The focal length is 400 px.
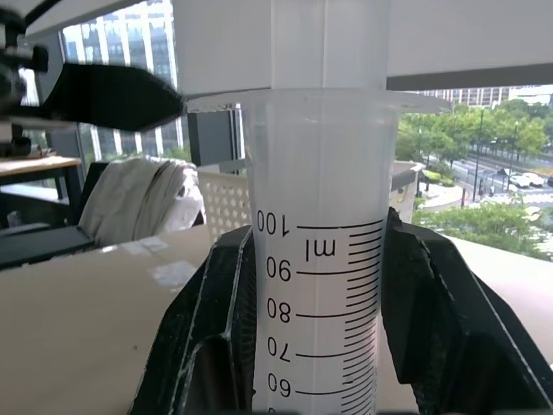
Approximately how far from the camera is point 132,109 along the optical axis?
164 mm

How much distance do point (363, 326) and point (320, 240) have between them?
2.5 centimetres

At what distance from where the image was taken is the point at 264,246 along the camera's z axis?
9.1 centimetres

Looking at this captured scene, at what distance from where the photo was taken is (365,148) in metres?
0.08

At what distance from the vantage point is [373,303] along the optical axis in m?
0.09

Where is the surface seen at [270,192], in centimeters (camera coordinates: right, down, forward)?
(-0.1, -0.3, 8.7)

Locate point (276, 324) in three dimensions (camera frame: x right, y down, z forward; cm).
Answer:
(0.0, 2.7, 9.3)

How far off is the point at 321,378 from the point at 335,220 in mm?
39

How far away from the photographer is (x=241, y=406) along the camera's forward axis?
6.7cm

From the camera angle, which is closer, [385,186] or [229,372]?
[229,372]

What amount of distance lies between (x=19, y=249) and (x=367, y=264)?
0.96 m

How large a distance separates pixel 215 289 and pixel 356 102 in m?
0.04

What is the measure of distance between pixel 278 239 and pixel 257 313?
0.068 feet

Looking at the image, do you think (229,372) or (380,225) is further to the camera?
(380,225)

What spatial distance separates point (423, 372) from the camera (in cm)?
7.3

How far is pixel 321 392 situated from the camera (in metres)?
0.09

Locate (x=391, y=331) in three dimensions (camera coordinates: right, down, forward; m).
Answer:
(0.025, 0.028, 0.087)

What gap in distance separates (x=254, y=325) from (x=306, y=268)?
1.8 centimetres

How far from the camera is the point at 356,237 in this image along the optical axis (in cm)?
8.5

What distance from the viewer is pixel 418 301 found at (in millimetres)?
73
